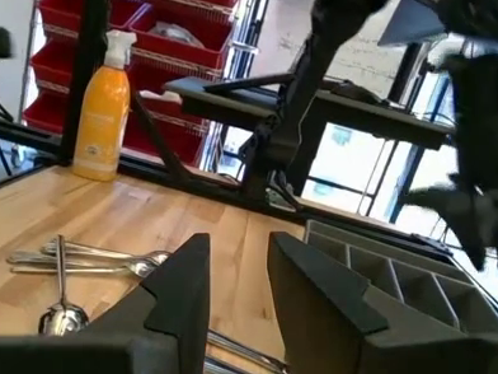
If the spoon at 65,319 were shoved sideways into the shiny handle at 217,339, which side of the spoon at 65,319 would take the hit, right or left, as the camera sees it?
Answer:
Right
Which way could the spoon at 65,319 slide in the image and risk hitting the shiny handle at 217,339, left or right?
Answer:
Right
